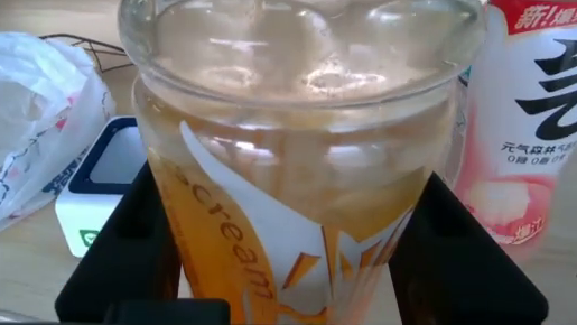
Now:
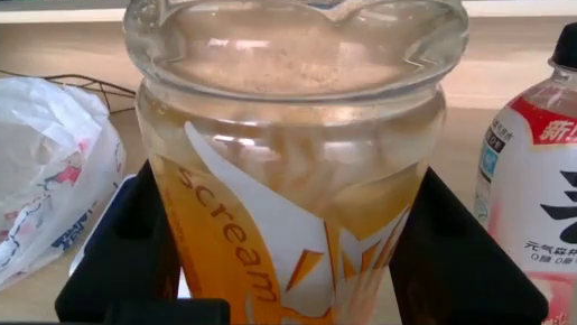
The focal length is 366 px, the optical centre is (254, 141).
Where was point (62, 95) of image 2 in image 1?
[47, 49]
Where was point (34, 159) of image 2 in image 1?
[25, 116]
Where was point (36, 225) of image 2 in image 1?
[24, 169]
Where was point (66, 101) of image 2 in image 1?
[52, 55]
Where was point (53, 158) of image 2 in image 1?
[44, 115]
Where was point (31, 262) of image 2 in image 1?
[23, 206]
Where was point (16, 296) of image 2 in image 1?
[9, 239]
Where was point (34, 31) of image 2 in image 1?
out of view
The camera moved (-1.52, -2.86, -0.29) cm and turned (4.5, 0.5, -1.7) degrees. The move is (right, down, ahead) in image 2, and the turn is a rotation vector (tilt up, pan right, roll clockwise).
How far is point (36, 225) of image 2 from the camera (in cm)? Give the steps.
Same point in image 1: (24, 169)
Lens distortion: small
Without the rotation = (24, 169) rotated by (-4.5, -0.5, 1.7) degrees = (16, 191)
Disparity in y = 191 − 225 = -34 px
Pixels from centre = 191 − 141 = 50 px
Depth = (focal length × move down − pixels from centre × move ahead) / disparity = (366 × (-2.86) − 50 × (-0.29)) / (-34) = (-1046.76 − (-14.5)) / (-34) = -1032.26 / (-34) = 30.4 cm
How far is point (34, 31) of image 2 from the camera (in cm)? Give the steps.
Same point in image 1: out of view, so can't triangulate
Depth ≈ 73.3 cm
